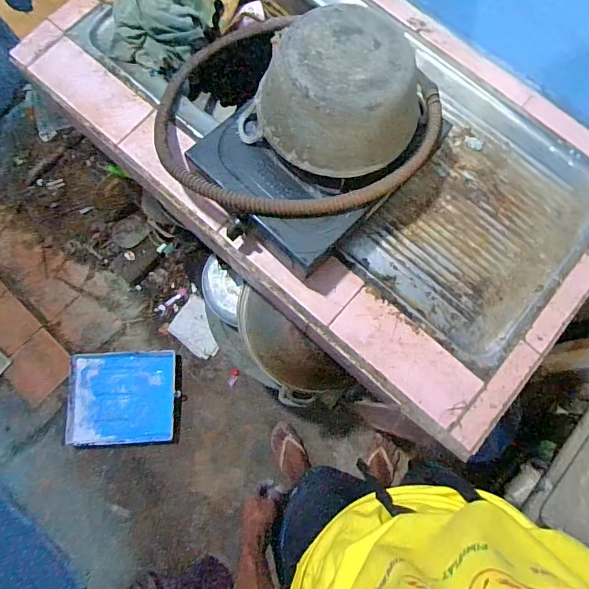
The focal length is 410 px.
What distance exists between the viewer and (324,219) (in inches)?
24.53

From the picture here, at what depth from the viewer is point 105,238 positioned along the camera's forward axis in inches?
59.08

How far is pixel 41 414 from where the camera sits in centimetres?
145.4

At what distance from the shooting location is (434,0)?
79.3 centimetres

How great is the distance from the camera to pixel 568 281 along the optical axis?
0.702 meters

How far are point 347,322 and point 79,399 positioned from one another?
45.21 inches

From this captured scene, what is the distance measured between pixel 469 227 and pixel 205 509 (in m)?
1.279

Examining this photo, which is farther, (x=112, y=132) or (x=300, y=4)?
(x=300, y=4)

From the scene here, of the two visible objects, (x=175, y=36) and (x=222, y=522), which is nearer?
(x=175, y=36)

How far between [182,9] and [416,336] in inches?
29.95

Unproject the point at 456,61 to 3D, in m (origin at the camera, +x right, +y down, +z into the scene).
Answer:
(0.314, -0.451, 0.801)

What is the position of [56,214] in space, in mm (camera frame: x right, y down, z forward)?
(-926, -312, 1607)

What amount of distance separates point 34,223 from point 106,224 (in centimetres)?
29.6

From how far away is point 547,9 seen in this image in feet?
2.292

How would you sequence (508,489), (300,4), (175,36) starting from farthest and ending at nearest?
(508,489)
(300,4)
(175,36)

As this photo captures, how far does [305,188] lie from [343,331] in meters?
0.237

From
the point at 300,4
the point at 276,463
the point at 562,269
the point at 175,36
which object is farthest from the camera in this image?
the point at 276,463

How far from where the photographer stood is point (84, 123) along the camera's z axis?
758 millimetres

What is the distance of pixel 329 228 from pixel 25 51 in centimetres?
67.5

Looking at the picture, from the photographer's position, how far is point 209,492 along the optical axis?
1.451 m

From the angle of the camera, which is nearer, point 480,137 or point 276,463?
point 480,137

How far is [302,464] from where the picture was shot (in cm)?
137.6

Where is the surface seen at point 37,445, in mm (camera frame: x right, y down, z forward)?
(-907, 534, 1460)
